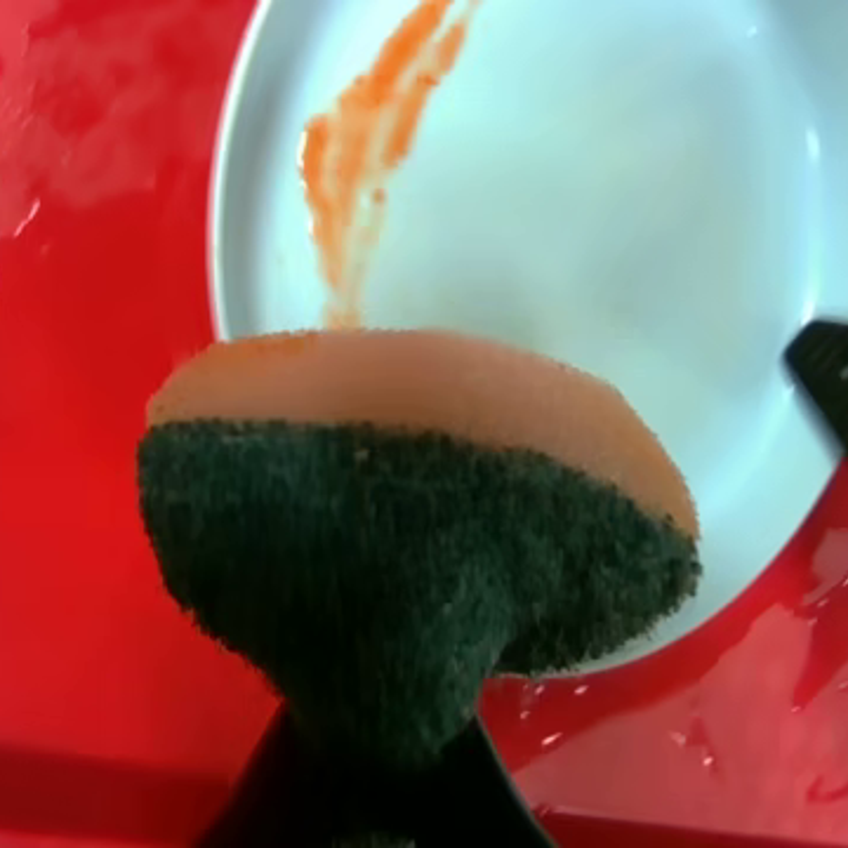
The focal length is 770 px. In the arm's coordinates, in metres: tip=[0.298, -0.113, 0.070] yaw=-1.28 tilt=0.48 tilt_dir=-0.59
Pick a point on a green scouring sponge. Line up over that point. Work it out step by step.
Green scouring sponge: at (418, 507)
Going straight down, the gripper lands at: (239, 522)
Gap right in the image ≈ -0.006 m (measured in the arm's xy plane; from this camera angle, the point appears right of the landing spot)
Gap up in the image ≈ 0.032 m
Image right, in the arm's axes = (cos(yaw), sin(yaw)) = (cos(-1.28), sin(-1.28)) = (0.287, -0.958)
Image up, in the arm's axes = (-sin(yaw), cos(yaw)) = (0.958, 0.287)
Move = gap right × image right + gap up × image up = -0.006 × (0.287, -0.958) + 0.032 × (0.958, 0.287) = (0.029, 0.015) m
Target = tip + move = (0.298, -0.113) + (0.029, 0.015) = (0.327, -0.098) m
Distance to move = √(0.029² + 0.015²) = 0.033 m
Already lined up (within 0.02 m)? 0.033 ≥ 0.02, so no
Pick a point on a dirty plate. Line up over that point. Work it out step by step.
Dirty plate: at (585, 184)
Going straight down, the gripper lands at: (239, 522)
Gap right in the image ≈ 0.083 m
Gap up in the image ≈ 0.078 m
Image right, in the arm's axes = (cos(yaw), sin(yaw)) = (cos(-1.28), sin(-1.28)) = (0.287, -0.958)
Image up, in the arm's axes = (-sin(yaw), cos(yaw)) = (0.958, 0.287)
Move = gap right × image right + gap up × image up = 0.083 × (0.287, -0.958) + 0.078 × (0.958, 0.287) = (0.099, -0.057) m
Target = tip + move = (0.298, -0.113) + (0.099, -0.057) = (0.397, -0.170) m
Distance to move = √(0.099² + (-0.057)²) = 0.114 m
Already lined up (within 0.02 m)? 0.114 ≥ 0.02, so no
